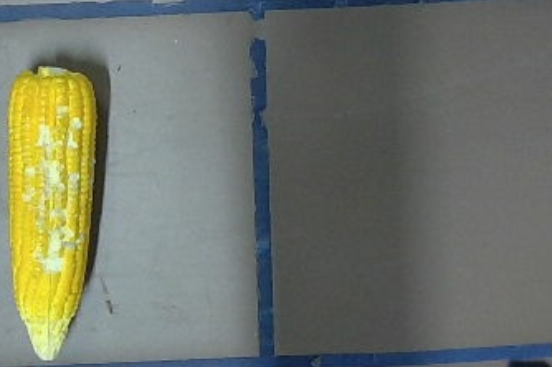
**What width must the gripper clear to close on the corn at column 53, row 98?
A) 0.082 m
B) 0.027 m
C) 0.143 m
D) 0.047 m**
D) 0.047 m

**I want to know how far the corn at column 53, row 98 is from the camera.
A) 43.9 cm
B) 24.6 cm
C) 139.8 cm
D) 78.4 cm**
A) 43.9 cm

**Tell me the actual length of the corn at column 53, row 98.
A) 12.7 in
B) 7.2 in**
B) 7.2 in

